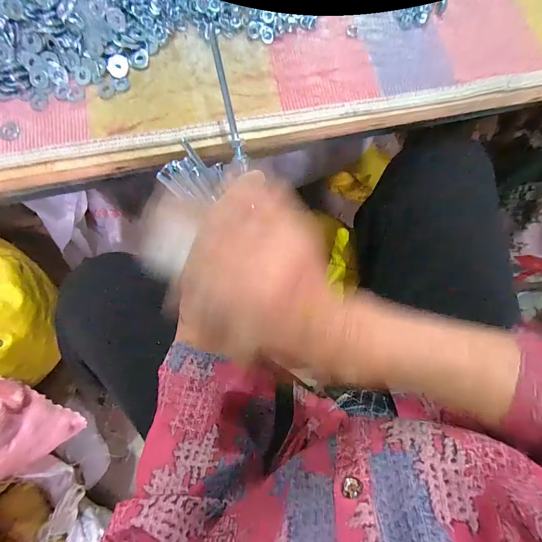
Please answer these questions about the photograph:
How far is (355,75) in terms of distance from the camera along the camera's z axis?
342mm

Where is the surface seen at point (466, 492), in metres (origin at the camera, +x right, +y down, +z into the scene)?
(0.120, 0.136, 0.192)

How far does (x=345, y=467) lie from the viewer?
0.23 metres

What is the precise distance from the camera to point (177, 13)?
35.1cm

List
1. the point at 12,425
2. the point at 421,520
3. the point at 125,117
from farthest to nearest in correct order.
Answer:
1. the point at 12,425
2. the point at 125,117
3. the point at 421,520

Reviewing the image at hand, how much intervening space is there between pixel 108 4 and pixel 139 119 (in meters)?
0.14

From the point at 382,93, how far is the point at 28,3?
38.0 centimetres

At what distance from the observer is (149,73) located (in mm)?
343

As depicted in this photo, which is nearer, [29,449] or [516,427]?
[516,427]

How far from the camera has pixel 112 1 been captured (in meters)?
0.34

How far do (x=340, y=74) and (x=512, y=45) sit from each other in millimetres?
195

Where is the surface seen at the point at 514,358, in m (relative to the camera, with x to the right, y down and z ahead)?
(0.162, 0.059, 0.209)

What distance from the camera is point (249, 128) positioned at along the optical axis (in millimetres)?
321

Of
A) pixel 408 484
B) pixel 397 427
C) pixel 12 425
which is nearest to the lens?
pixel 408 484

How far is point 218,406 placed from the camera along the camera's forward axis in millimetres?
275

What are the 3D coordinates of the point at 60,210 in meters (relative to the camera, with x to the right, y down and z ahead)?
(-0.318, -0.091, 0.471)

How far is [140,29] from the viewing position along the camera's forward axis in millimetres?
345

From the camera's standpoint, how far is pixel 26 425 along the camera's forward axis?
376 mm

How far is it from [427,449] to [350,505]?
0.06 metres

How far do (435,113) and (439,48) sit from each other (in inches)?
3.18

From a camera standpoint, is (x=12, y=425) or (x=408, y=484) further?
(x=12, y=425)

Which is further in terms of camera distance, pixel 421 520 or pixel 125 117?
pixel 125 117

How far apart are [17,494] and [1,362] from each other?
18.9 cm
